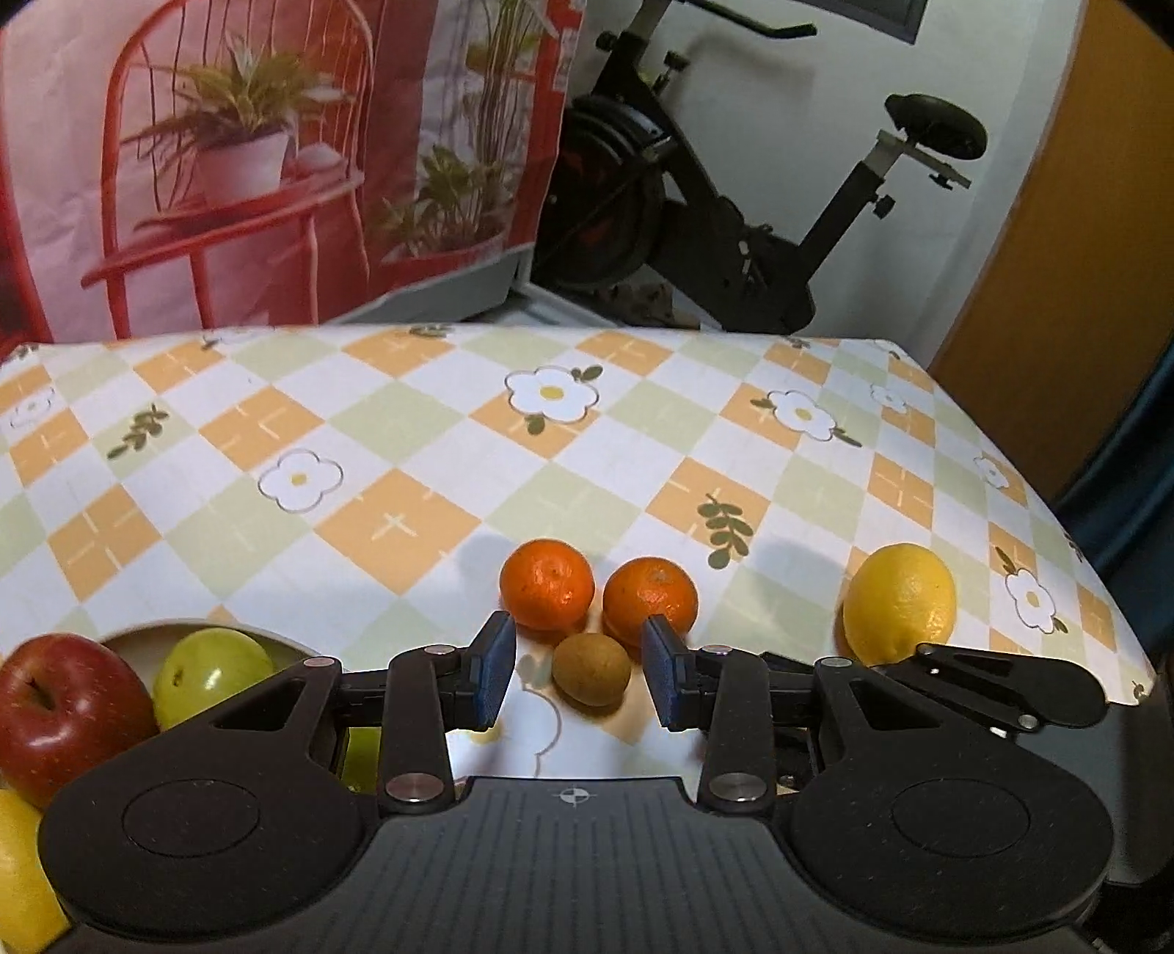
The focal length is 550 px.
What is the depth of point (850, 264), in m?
1.16
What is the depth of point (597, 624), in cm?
22.5
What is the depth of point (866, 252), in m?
1.12
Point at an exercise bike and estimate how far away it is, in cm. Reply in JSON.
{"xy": [609, 216], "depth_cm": 115.8}
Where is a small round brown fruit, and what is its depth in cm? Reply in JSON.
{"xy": [588, 667], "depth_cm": 18.8}
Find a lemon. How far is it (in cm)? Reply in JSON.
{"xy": [902, 597], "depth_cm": 20.2}
